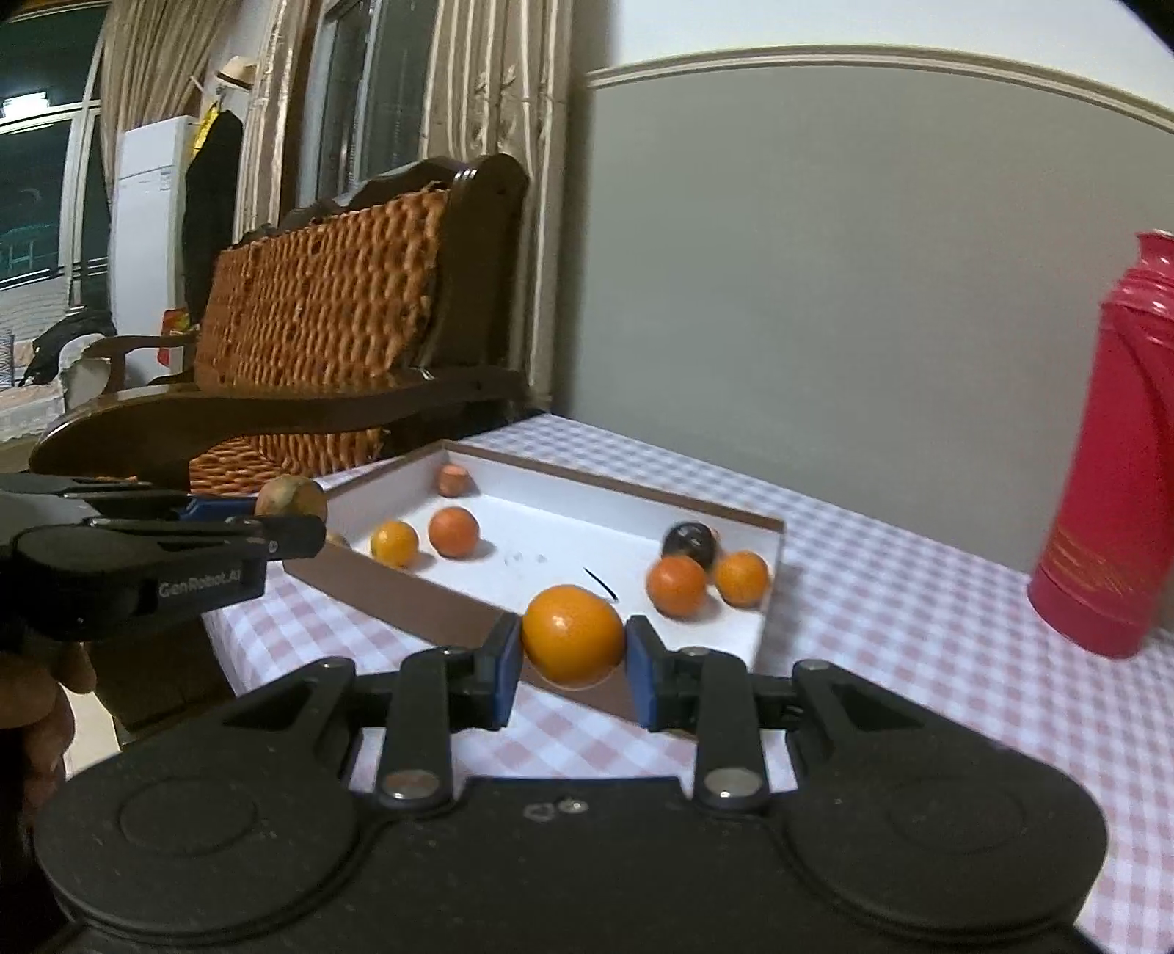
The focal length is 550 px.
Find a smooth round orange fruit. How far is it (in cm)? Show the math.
Position in the image: (573, 635)
Edges: (573, 585), (573, 688)
Span in pixels = 688 - 585 = 103 px
Physical span ≈ 2.7 cm
Depth = focal length × physical span / span in pixels = 550 × 2.7 / 103 = 14.4 cm
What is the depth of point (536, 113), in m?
0.694
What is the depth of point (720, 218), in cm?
62.3
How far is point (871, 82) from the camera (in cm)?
42.9
